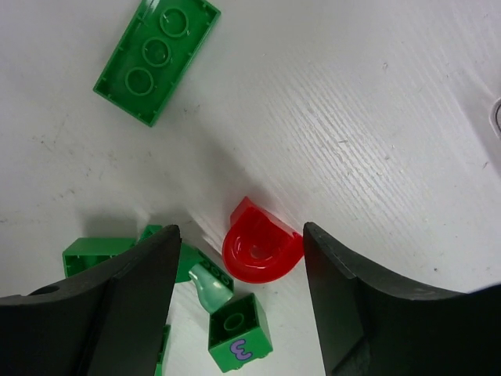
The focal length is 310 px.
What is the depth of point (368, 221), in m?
0.189
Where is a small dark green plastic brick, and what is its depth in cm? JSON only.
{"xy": [164, 35], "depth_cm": 14.3}
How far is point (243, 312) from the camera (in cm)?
18.5
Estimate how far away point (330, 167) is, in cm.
17.8
